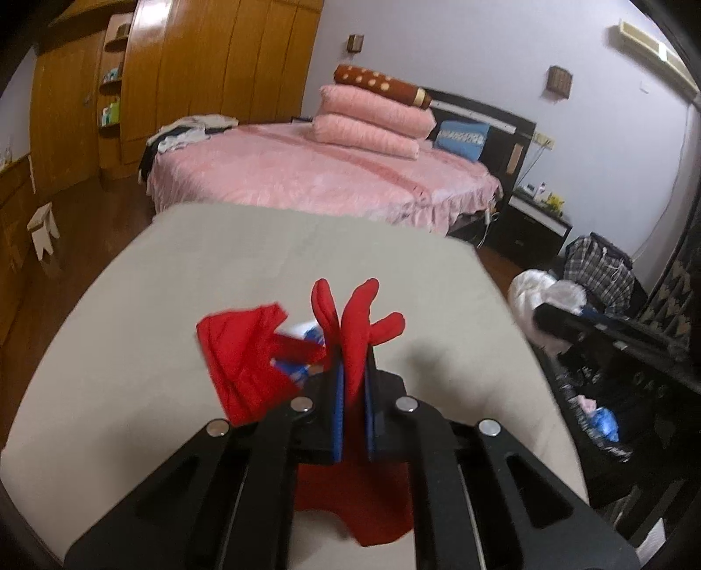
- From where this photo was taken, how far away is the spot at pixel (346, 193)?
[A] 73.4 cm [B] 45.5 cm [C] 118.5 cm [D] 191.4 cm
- A
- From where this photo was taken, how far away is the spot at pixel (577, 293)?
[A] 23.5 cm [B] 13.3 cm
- B
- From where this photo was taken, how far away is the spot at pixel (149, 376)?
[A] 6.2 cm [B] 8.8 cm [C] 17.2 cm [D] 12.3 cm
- C
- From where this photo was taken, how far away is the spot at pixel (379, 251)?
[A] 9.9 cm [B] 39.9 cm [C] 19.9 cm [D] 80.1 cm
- B
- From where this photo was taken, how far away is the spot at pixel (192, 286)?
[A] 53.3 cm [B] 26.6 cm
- B
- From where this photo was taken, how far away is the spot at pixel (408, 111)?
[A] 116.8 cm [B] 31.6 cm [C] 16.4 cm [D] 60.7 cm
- A
